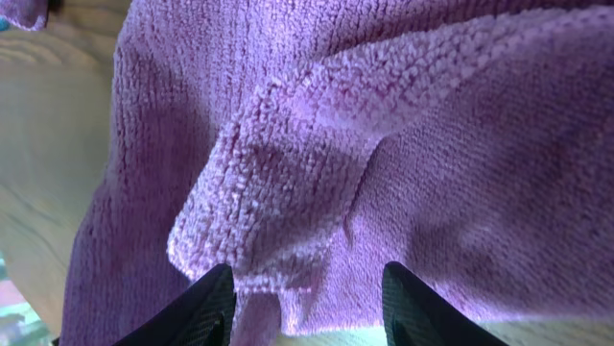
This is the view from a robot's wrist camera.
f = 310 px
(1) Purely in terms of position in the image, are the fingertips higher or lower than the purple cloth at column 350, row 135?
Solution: lower
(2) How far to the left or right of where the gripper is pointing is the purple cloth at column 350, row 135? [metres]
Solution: 0.016 to the right
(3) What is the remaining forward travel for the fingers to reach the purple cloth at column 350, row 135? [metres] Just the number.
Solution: 0.028
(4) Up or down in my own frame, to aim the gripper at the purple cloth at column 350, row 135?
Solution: up
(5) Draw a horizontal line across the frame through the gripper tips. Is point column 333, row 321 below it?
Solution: yes
